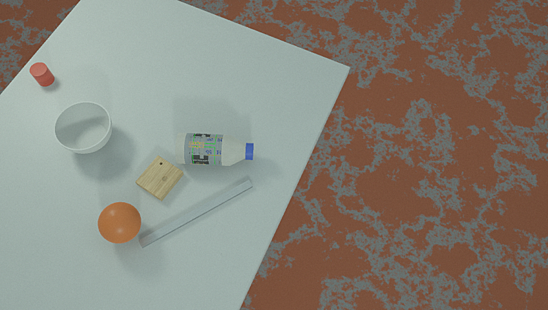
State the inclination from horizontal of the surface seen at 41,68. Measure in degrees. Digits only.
0
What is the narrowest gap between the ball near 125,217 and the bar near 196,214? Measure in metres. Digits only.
0.011
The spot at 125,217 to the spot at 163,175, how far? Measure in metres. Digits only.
0.109
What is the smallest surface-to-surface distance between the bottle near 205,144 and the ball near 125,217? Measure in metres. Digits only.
0.103
